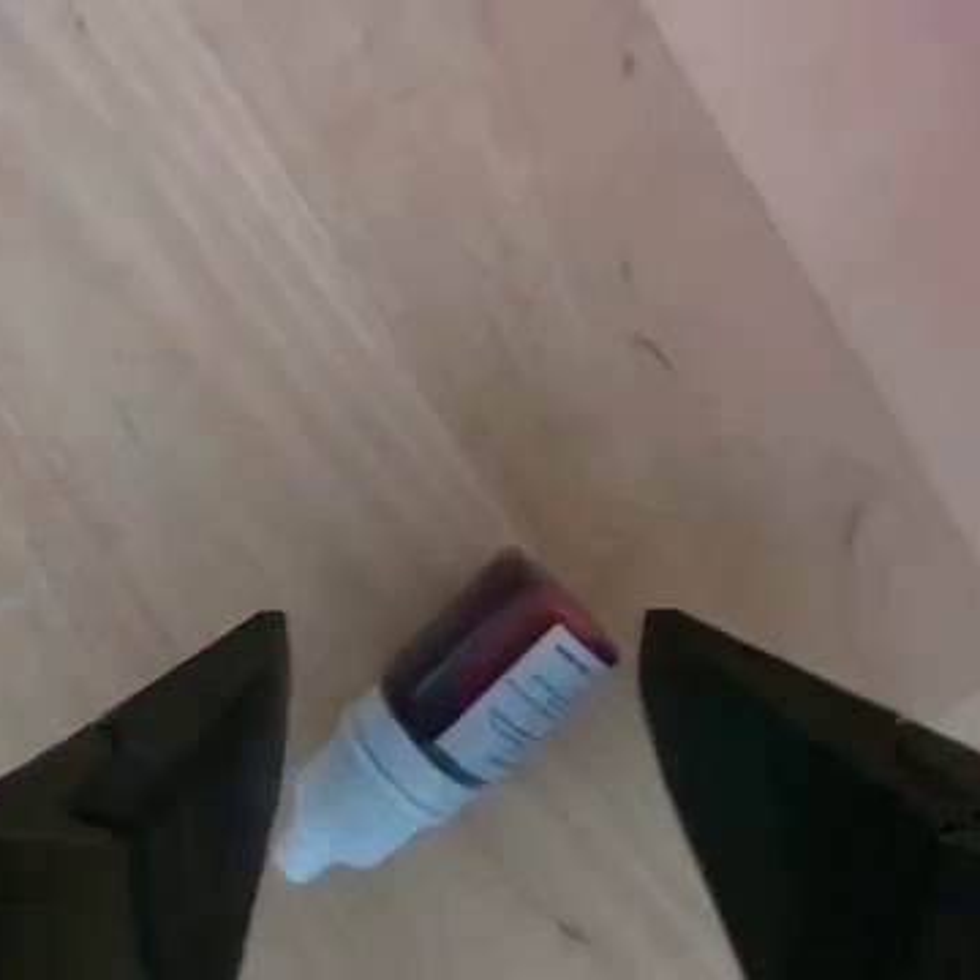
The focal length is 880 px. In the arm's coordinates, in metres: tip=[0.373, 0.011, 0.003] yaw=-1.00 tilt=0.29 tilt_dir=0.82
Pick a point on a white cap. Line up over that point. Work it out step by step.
White cap: at (368, 790)
Going straight down, the gripper lands at: (463, 647)
Error right in the image ≈ -0.011 m
Error up in the image ≈ -0.015 m
Image right, in the arm's axes = (cos(yaw), sin(yaw)) = (cos(-1.00), sin(-1.00)) = (0.540, -0.841)
Image up, in the arm's axes = (-sin(yaw), cos(yaw)) = (0.841, 0.540)
Move = error right · image right + error up · image up = -0.011 · (0.540, -0.841) + (-0.015) · (0.841, 0.540) = (-0.019, 0.001) m
Goal = tip + move = (0.373, 0.011) + (-0.019, 0.001) = (0.354, 0.012) m
Length of the move = √((-0.019)² + 0.001²) = 0.019 m
Lined up before the move (within 0.02 m)? 0.019 < 0.02, so yes
